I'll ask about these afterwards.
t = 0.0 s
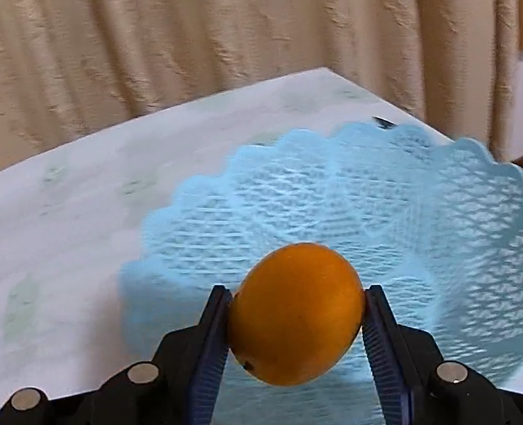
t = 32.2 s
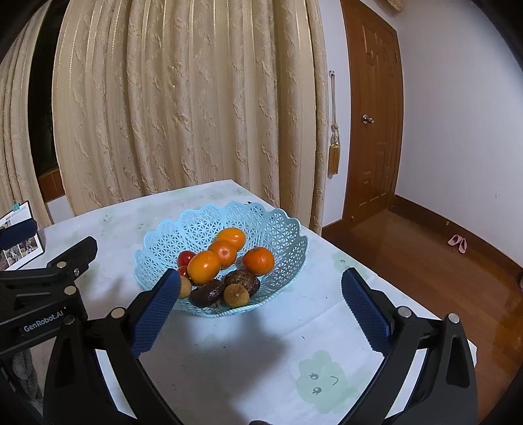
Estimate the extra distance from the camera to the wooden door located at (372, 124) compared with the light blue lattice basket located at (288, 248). 107.3 cm
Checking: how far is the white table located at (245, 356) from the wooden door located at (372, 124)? 173.5 cm
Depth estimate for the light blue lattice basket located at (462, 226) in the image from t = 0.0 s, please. 21.4 cm
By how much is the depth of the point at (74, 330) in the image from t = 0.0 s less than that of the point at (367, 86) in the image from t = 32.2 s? 90.2 cm
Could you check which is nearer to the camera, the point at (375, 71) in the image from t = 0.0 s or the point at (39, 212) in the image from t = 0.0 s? the point at (39, 212) in the image from t = 0.0 s
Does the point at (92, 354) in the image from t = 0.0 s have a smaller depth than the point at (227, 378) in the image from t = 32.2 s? no
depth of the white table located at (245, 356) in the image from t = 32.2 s 15.4 cm
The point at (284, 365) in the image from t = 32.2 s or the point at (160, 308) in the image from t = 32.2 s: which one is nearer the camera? the point at (160, 308) in the image from t = 32.2 s
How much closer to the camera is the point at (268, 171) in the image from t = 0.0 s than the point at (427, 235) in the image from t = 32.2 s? 123.3 cm
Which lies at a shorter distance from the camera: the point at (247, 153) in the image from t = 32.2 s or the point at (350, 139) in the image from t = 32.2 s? the point at (247, 153) in the image from t = 32.2 s
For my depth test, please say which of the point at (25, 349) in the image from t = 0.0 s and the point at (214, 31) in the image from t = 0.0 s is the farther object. the point at (214, 31) in the image from t = 0.0 s
